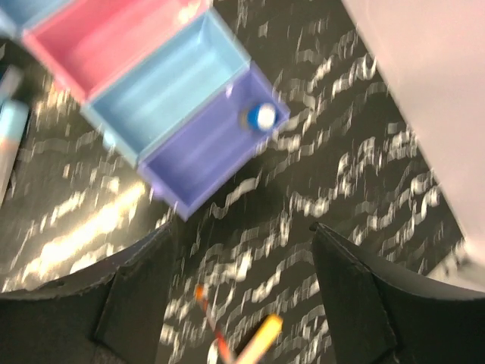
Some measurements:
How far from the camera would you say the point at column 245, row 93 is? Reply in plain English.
It's roughly 0.397 m from the lens.
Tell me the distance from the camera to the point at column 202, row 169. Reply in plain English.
Approximately 0.393 m.
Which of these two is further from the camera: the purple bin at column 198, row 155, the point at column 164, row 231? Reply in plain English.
The purple bin at column 198, row 155 is further.
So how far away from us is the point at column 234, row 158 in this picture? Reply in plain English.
I'd estimate 0.357 m.
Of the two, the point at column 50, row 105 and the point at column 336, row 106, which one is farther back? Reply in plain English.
The point at column 336, row 106 lies farther out.
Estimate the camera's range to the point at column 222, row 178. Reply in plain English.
The camera is 0.336 m from the point at column 222, row 178.
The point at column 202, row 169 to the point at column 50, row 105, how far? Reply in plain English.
Approximately 0.192 m.
